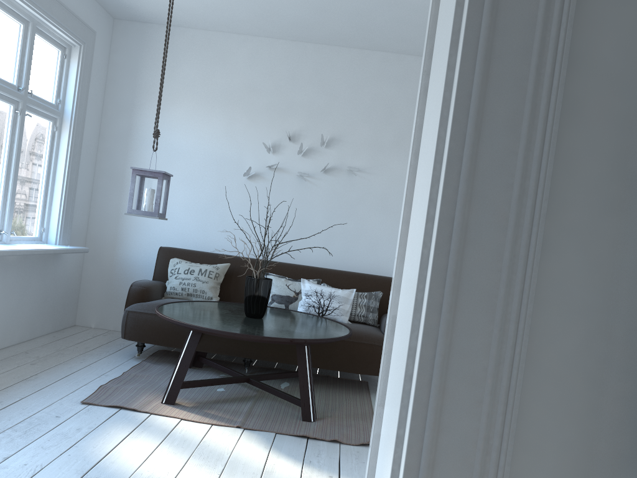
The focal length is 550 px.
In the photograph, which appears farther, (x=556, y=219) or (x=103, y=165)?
(x=103, y=165)

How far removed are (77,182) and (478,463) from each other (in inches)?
174

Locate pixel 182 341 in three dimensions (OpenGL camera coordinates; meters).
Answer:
(-0.99, -0.67, -4.02)

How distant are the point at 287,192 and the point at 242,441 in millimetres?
2616

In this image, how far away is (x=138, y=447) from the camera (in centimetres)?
258

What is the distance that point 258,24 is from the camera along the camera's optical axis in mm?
4676

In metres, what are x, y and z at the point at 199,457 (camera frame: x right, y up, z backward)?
(-0.55, -0.97, -2.57)

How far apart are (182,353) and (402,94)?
302 cm

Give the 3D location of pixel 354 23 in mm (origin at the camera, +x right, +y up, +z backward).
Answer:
(289, 1791, -4377)

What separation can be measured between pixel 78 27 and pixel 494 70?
4246 mm

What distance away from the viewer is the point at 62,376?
3.50 m

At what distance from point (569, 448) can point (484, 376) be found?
0.22m

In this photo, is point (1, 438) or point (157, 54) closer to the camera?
point (1, 438)

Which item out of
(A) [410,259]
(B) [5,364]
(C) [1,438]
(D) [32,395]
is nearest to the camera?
(A) [410,259]

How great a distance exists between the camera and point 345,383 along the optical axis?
4266 millimetres

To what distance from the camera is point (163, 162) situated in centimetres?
501

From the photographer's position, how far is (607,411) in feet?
3.18

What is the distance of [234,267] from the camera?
4735mm

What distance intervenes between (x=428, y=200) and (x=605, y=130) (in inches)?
13.1

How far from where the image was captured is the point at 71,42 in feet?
14.2

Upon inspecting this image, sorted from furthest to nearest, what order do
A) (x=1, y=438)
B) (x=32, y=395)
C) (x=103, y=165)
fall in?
(x=103, y=165) > (x=32, y=395) > (x=1, y=438)

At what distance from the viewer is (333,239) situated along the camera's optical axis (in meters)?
4.96

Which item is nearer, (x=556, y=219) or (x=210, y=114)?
(x=556, y=219)
